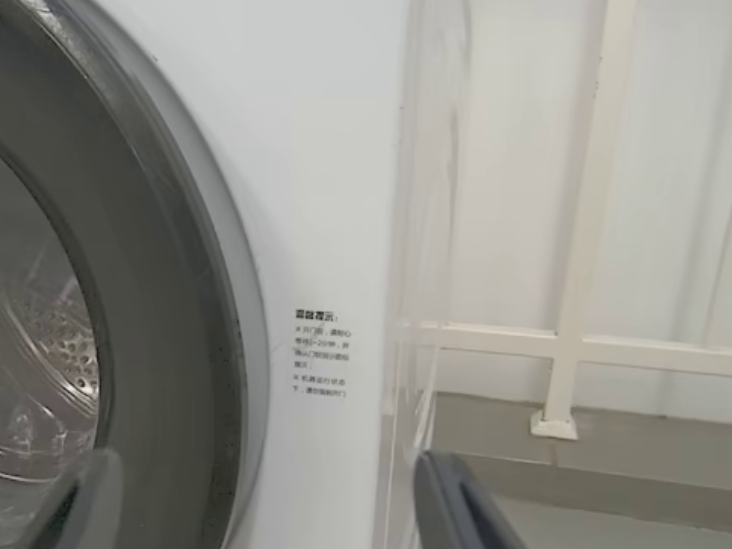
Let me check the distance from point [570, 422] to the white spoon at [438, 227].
I can't find the white spoon in this picture.

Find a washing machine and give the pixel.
[319, 158]

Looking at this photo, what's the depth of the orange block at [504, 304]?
I don't see an orange block.

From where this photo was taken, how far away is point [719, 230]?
About 134.9 centimeters from the camera.

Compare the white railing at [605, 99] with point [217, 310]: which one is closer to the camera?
Point [217, 310], by the look of it.

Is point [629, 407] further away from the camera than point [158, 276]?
Yes.

